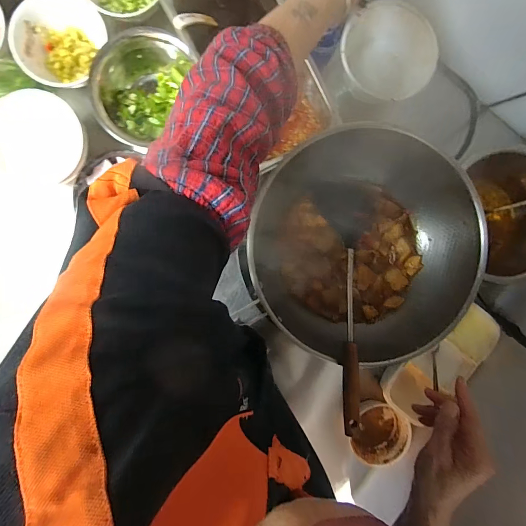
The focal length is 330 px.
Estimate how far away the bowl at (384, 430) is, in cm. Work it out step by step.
Edges: (379, 401), (379, 466)
Actual span ≈ 12.4 cm
Span in pixels = 466 − 401 = 65 px
Depth = focal length × actual span ÷ span in pixels = 330 × 12.4 ÷ 65 = 63.0 cm
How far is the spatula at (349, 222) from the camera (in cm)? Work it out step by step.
Edges: (317, 182), (352, 435)
Actual span ≈ 37.3 cm
Span in pixels = √((352 − 317)² + (435 − 182)²) = 255 px
Depth = focal length × actual span ÷ span in pixels = 330 × 37.3 ÷ 255 = 48.3 cm
